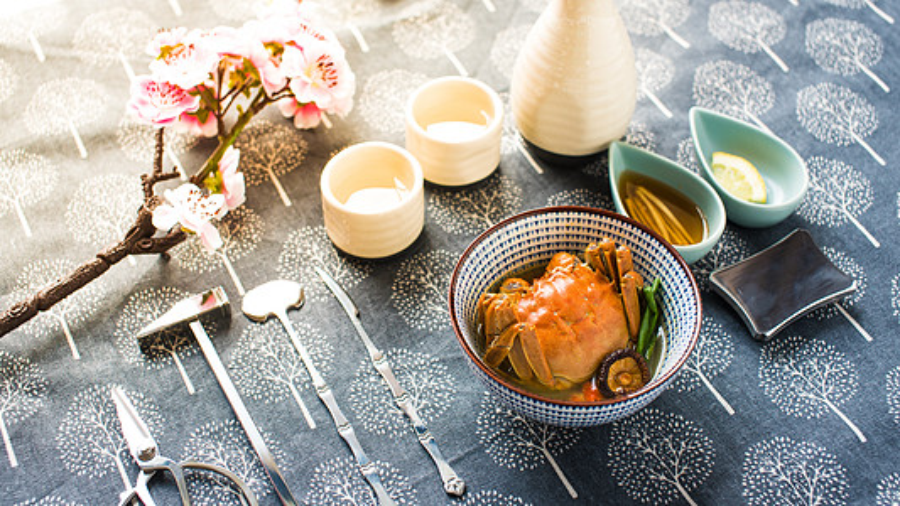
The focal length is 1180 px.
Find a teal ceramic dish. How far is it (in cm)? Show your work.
Position in the image: (674, 181)
Opposite edges: (612, 144), (721, 233)
Size in the image = √((721 - 612)² + (233 - 144)²) = 141 px
Actual size ≈ 8.2 cm
Distance from the camera = focal length × actual size / size in the image = 1180 × 8.2 / 141 = 68.6 cm
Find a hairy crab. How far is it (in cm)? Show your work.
Position in the image: (564, 316)
Opposite edges: (485, 360), (639, 275)
Size in the image = √((639 - 485)² + (360 - 275)²) = 176 px
Actual size ≈ 9.0 cm
Distance from the camera = focal length × actual size / size in the image = 1180 × 9.0 / 176 = 60.3 cm
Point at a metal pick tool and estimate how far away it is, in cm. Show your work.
Position in the image: (397, 390)
Opposite edges: (318, 267), (461, 495)
Size in the image = √((461 - 318)² + (495 - 267)²) = 269 px
Actual size ≈ 13.6 cm
Distance from the camera = focal length × actual size / size in the image = 1180 × 13.6 / 269 = 59.7 cm
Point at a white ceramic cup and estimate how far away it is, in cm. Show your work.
Position in the image: (372, 199)
Opposite edges: (372, 142), (374, 257)
Size in the image = √((374 - 372)² + (257 - 142)²) = 115 px
Actual size ≈ 6.5 cm
Distance from the camera = focal length × actual size / size in the image = 1180 × 6.5 / 115 = 66.7 cm
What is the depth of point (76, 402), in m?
0.62
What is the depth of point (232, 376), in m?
0.63
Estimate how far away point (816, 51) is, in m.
0.78
